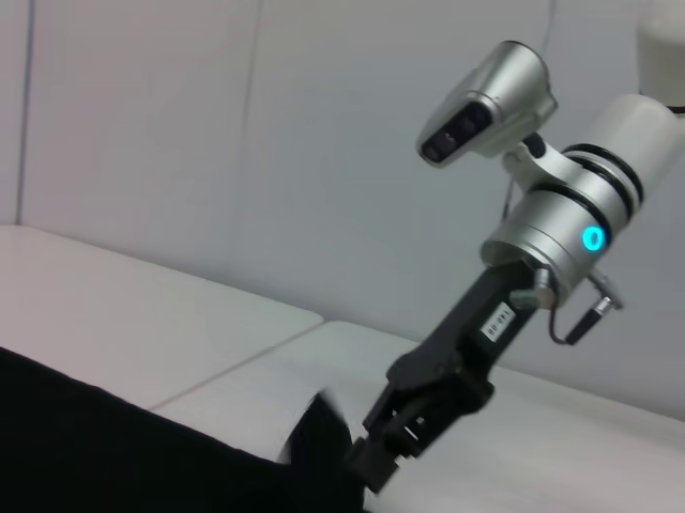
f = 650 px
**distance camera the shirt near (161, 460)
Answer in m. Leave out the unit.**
0.470

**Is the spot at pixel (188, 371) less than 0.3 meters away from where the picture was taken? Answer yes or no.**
No.

